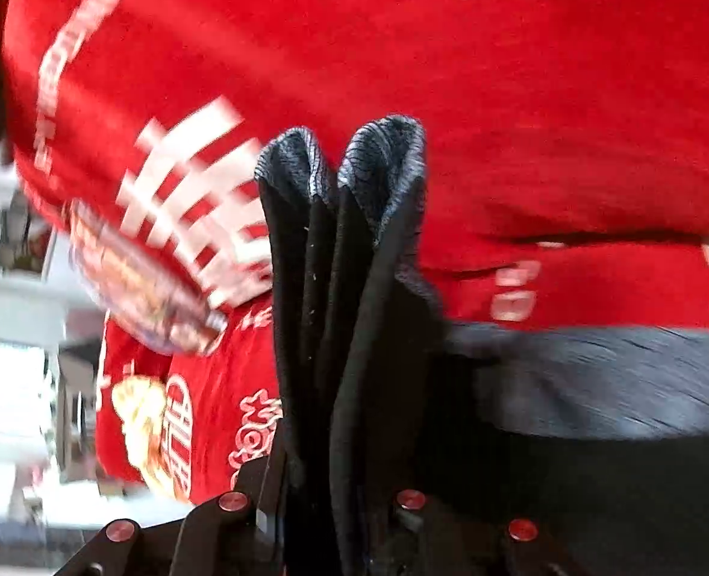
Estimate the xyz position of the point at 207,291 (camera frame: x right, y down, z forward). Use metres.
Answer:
(-0.249, 0.002, 0.596)

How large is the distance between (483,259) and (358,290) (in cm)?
28.3

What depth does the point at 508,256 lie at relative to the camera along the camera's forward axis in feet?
1.076

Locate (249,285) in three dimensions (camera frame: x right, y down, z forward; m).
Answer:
(-0.160, -0.006, 0.553)

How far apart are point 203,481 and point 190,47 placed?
674mm

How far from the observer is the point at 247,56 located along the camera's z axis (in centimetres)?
22.4

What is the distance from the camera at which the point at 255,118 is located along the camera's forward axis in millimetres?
276

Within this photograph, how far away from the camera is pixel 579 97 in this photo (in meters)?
0.150

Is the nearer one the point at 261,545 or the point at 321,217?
the point at 261,545

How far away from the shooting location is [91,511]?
2741 mm

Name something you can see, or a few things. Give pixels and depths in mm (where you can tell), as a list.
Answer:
- patterned pillow [141, 281]: 561 mm
- window [8, 384]
- pants [340, 317]: 89 mm

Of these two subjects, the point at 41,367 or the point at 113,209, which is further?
the point at 41,367

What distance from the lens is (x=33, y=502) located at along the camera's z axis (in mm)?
2401

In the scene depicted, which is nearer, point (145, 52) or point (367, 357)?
point (367, 357)

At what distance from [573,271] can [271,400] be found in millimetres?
414

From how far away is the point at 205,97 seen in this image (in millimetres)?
268

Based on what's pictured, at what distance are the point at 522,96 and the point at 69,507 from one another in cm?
471.5

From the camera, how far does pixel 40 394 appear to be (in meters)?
2.906
